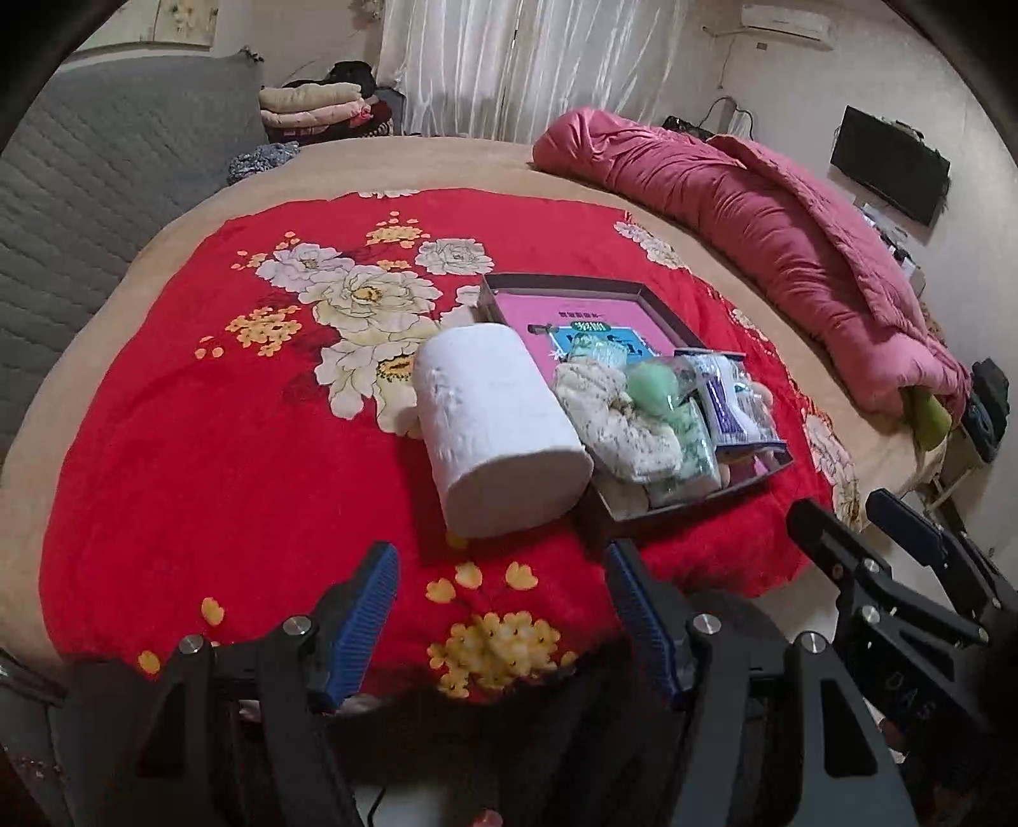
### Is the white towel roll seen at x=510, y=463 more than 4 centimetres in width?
Yes.

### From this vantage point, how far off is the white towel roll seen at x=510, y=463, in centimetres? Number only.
20

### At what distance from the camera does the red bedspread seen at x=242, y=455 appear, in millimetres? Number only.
250

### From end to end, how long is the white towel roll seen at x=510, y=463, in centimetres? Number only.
14

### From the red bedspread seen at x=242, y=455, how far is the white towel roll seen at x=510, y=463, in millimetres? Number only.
211

